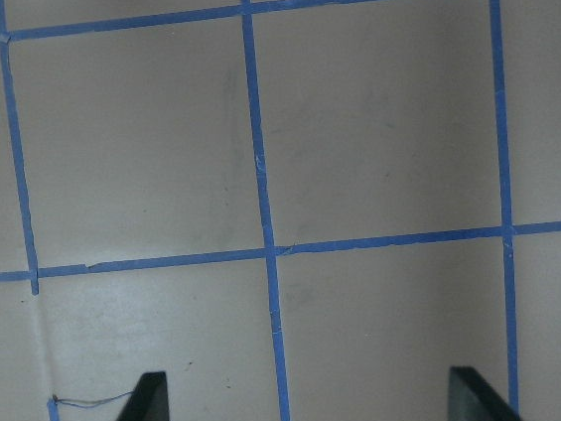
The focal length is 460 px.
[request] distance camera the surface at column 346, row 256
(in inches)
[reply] About 18.5in.
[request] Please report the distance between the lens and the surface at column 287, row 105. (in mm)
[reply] Looks like 456mm.
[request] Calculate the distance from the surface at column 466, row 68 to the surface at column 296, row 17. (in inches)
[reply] 6.8in or so.
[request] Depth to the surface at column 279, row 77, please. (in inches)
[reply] Around 17.9in.
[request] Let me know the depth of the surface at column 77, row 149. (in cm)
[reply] The camera is 46.2cm from the surface at column 77, row 149.
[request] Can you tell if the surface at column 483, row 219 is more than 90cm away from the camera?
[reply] no
